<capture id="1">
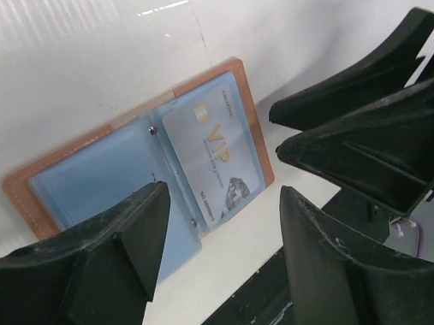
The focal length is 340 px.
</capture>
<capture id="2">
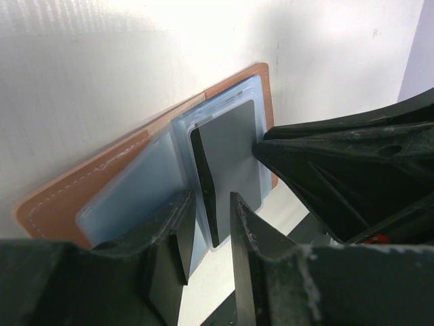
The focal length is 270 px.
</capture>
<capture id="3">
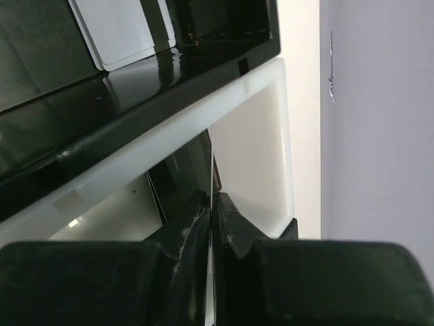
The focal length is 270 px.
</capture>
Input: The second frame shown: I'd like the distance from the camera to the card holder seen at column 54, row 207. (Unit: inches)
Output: Around 4.1 inches.
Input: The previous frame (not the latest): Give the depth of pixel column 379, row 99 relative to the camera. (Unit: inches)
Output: Around 17.6 inches.
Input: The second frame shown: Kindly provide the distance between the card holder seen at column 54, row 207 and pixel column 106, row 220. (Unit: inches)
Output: Around 0.9 inches.
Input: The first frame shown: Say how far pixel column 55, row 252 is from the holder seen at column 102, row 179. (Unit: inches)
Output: Around 4.4 inches.
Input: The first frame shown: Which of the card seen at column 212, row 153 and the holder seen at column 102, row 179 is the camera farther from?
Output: The card.
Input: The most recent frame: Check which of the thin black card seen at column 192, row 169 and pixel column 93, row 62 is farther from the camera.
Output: The thin black card seen at column 192, row 169.
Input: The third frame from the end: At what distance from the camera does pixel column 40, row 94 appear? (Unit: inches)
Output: Around 6.3 inches.
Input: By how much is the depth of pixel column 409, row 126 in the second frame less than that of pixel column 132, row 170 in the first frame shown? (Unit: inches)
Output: 2.6 inches.
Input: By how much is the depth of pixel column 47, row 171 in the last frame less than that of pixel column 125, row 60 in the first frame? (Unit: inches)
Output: 4.4 inches.
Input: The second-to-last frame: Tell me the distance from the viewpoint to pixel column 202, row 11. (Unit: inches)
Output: Around 5.1 inches.
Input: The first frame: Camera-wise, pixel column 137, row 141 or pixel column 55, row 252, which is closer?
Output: Pixel column 55, row 252.
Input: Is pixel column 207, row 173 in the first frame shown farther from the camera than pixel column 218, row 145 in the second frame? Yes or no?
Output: Yes.
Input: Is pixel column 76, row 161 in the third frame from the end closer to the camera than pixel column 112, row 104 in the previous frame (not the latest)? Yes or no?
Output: No.
